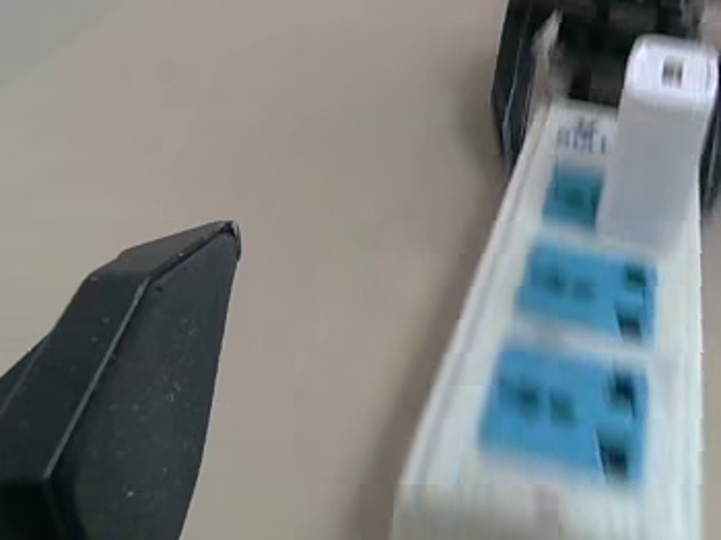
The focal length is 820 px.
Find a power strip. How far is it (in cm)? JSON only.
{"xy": [546, 508], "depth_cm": 16.1}
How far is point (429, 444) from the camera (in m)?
0.172
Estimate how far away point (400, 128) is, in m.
0.359
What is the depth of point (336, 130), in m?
0.352
